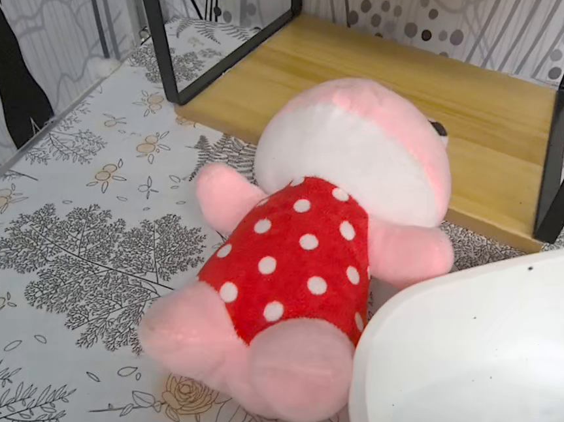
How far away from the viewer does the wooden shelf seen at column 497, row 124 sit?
It's roughly 36.1 cm from the lens.
